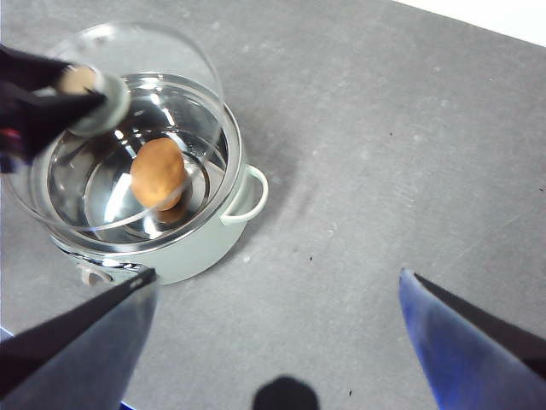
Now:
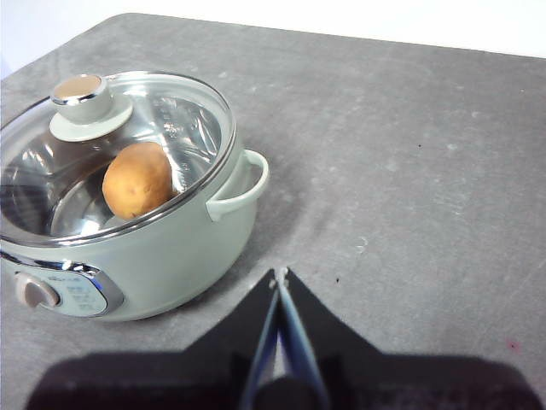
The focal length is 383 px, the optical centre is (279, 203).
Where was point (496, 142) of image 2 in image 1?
[454, 136]
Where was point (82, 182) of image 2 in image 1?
[100, 163]
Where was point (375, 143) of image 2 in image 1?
[354, 128]
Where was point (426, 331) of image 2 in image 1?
[370, 302]
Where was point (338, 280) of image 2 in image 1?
[311, 258]
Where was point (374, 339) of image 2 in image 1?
[333, 305]
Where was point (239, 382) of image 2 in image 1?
on the gripper
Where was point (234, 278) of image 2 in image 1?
[232, 252]
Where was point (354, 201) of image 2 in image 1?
[330, 187]
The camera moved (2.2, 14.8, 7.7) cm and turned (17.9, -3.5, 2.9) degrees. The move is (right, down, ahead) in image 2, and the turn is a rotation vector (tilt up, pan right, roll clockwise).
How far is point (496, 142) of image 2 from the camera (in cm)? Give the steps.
Match in image 1: (454, 136)
Lens distortion: small
With the camera's turn undone = (454, 136) rotated by (-17.9, 3.5, -2.9) degrees = (481, 247)
Parallax in y = 247 − 142 = 105 px
Pixels from centre = 247 − 203 = 44 px
Depth = (focal length × move down − pixels from centre × move ahead) ÷ parallax = (383 × 14.8 − 44 × 7.7) ÷ 105 = (5668.4 − 338.8) ÷ 105 = 5329.6 ÷ 105 = 50.8 cm
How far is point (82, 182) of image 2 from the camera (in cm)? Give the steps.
Match in image 1: (100, 163)
Lens distortion: small
With the camera's turn undone = (100, 163) rotated by (-17.9, 3.5, -2.9) degrees = (126, 292)
Parallax in y = 292 − 182 = 110 px
Pixels from centre = 292 − 203 = 89 px
Depth = (focal length × move down − pixels from centre × move ahead) ÷ parallax = (383 × 14.8 − 89 × 7.7) ÷ 110 = (5668.4 − 685.3) ÷ 110 = 4983.1 ÷ 110 = 45.3 cm
